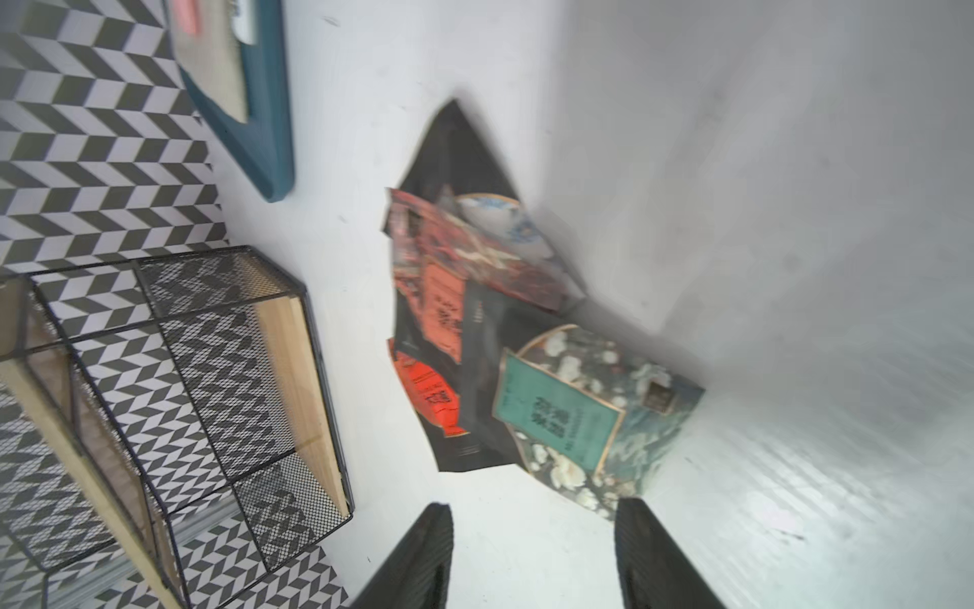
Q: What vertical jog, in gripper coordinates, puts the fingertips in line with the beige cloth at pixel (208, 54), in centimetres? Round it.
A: up 14
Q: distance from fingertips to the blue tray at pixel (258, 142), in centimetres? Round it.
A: 31
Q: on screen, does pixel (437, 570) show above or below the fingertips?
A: below
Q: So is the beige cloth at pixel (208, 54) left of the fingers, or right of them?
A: left
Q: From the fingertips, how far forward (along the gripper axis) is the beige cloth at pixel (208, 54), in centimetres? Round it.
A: 24
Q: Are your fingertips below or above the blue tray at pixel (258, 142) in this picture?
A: below
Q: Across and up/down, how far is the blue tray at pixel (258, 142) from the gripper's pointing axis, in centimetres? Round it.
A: left 19 / up 8
